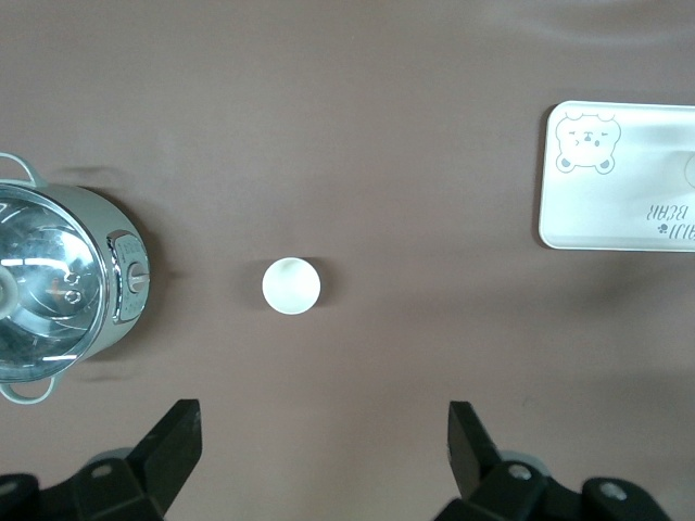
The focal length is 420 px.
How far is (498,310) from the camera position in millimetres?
669

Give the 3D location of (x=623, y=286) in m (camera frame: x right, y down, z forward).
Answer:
(0.440, 0.034, 0.674)

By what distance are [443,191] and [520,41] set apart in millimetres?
246

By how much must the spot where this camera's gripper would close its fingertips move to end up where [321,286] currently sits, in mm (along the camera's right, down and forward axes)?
(-34, -30, 486)

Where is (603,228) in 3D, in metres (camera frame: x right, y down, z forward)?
(0.395, -0.058, 0.655)

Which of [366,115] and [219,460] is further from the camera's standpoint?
[219,460]

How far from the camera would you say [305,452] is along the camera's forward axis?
685 millimetres

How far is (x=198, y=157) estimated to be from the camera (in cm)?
61.6

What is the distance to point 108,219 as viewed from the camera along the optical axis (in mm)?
550

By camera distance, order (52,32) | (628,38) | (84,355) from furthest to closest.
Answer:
(628,38) → (52,32) → (84,355)

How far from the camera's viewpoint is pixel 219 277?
25.24 inches

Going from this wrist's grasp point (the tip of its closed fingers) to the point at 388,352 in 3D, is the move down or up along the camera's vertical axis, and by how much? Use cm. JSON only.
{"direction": "down", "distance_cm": 7.6}

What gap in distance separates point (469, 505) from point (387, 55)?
0.634 metres

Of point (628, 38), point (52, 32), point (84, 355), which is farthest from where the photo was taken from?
point (628, 38)

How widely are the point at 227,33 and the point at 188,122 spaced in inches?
5.42

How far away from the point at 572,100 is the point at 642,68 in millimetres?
115

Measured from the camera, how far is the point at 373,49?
609mm

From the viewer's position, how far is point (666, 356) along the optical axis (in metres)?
0.694

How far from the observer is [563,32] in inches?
24.35

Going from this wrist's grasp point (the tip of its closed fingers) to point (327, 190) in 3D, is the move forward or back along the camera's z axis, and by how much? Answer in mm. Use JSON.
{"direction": "forward", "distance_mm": 467}

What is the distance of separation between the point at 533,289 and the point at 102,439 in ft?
2.387

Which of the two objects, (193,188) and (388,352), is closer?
(193,188)

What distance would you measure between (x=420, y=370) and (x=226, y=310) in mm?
321

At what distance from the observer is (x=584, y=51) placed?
62.4 cm

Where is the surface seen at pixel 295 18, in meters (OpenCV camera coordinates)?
(-0.079, -0.353, 0.598)

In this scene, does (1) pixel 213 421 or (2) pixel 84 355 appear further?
(1) pixel 213 421

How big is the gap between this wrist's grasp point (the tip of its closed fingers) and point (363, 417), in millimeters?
550
